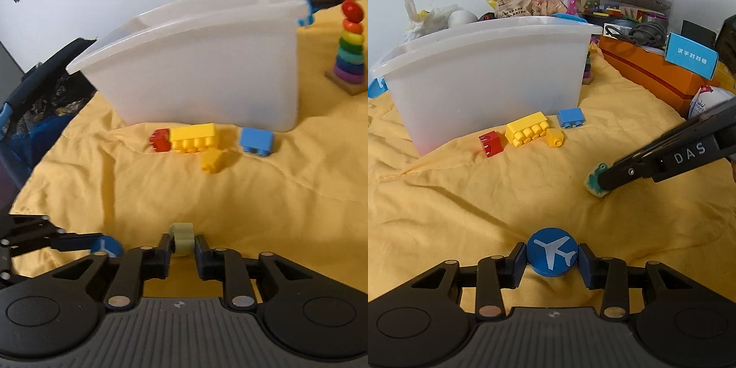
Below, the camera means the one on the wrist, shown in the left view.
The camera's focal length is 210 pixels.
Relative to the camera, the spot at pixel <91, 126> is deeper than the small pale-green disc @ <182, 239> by 201mm.
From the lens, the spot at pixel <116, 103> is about 251mm away.
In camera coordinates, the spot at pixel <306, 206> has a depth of 142mm.
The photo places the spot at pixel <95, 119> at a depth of 346mm.
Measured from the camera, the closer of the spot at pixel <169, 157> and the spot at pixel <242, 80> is the spot at pixel <242, 80>.
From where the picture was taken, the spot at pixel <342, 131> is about 159mm away.
